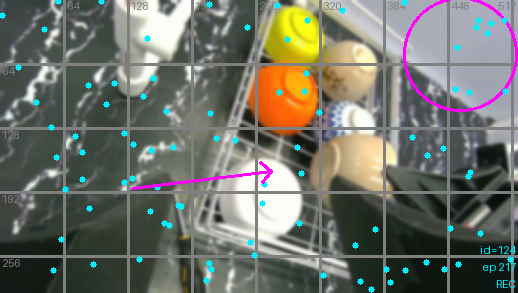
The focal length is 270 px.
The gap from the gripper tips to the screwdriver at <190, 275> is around 227 mm.
